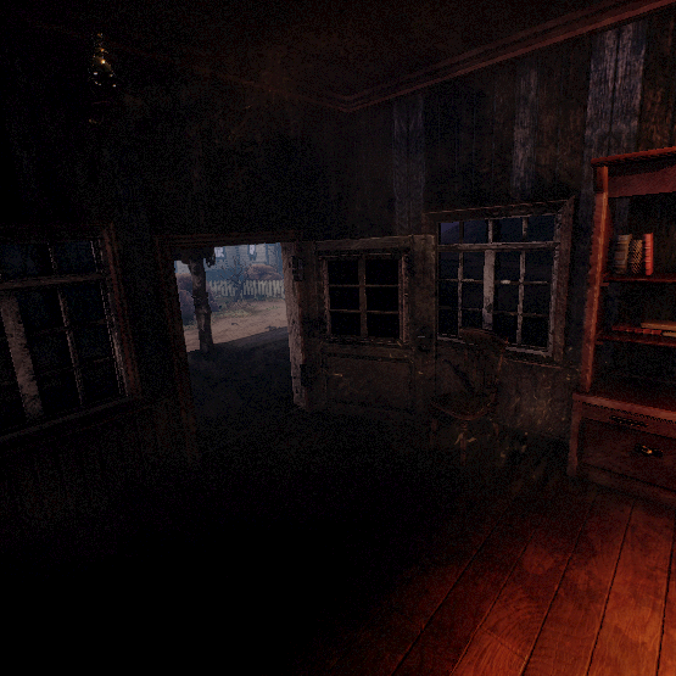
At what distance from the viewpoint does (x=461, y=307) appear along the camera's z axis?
15.3 ft

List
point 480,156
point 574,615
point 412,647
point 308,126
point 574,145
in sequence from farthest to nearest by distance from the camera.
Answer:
point 308,126
point 480,156
point 574,145
point 574,615
point 412,647

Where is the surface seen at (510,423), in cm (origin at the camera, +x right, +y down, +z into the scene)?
(195, 95, 451)

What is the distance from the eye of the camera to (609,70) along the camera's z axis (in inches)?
128

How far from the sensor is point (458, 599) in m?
2.49

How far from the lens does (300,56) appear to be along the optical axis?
3.68m

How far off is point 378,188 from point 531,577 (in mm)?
4289

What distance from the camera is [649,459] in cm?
320

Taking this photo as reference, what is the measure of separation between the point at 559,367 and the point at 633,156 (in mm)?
1964

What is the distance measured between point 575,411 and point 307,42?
13.3 feet

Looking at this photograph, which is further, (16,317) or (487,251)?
(487,251)

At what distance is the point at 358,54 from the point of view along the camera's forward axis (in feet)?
12.2

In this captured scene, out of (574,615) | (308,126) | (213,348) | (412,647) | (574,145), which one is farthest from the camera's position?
(213,348)

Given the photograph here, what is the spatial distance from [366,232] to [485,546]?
12.6 ft

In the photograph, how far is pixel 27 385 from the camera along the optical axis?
292 cm

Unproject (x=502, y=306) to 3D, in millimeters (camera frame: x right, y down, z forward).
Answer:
(6599, -1309, 15854)

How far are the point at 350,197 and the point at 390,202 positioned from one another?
65 centimetres

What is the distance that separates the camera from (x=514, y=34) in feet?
11.6

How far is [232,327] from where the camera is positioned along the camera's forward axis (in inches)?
583

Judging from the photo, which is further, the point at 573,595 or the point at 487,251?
the point at 487,251

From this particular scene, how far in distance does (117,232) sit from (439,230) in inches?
134

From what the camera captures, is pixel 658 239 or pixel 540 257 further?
pixel 540 257

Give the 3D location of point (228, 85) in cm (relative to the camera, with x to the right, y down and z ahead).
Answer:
(-110, -252, 376)
